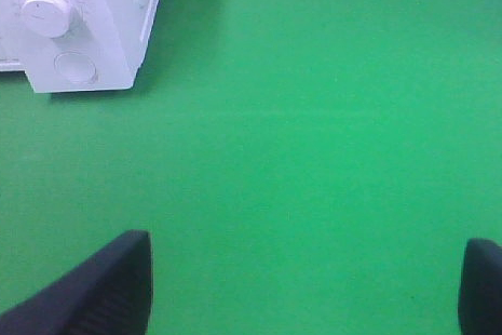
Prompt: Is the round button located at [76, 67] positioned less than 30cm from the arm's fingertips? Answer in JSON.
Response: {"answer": false}

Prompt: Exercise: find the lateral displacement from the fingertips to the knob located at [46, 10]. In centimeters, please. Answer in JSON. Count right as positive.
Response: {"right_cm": -20.6}

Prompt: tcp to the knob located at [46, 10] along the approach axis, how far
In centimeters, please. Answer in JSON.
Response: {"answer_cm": 34.7}

